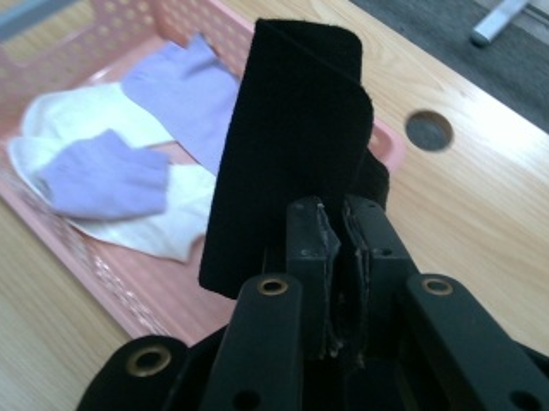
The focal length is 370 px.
<question>Point to the black sock, then give the depth in cm.</question>
<answer><292, 146>, 11.1 cm</answer>
